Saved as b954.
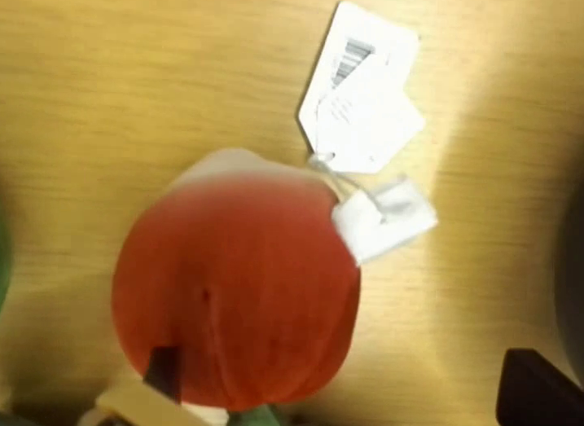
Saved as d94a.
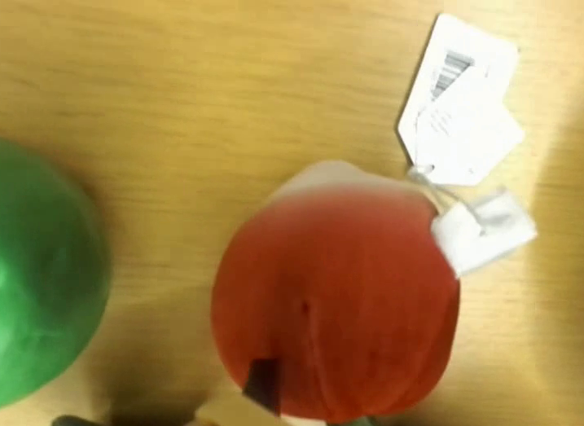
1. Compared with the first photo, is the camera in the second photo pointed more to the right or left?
left
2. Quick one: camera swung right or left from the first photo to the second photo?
left
